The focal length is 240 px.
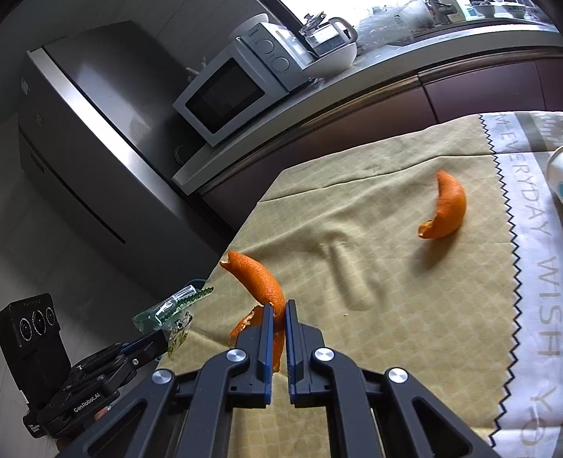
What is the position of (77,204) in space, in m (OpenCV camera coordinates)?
(-0.987, -0.151, 0.841)

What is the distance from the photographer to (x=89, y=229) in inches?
38.94

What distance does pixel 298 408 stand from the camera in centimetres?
12.9

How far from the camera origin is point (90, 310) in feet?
3.428

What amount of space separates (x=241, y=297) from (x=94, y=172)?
0.803 metres

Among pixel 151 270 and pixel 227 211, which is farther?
pixel 151 270

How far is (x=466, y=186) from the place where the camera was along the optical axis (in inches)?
6.52

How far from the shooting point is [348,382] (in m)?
0.062

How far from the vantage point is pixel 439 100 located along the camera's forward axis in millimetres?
360

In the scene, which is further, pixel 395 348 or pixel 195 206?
pixel 195 206

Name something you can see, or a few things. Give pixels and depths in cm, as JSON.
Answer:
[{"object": "wrapper", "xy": [176, 316], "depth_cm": 15.8}, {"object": "curled orange peel", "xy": [257, 279], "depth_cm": 13.0}, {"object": "steel fridge", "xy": [92, 138], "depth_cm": 54.4}]

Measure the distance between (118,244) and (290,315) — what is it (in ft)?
4.009

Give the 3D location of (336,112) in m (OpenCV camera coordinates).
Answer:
(0.118, -0.252, 0.462)

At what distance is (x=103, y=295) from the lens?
114.1 centimetres

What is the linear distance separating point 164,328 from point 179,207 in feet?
2.160

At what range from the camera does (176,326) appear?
0.158m

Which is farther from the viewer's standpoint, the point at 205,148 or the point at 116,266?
the point at 116,266

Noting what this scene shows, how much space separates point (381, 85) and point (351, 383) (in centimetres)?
51.5
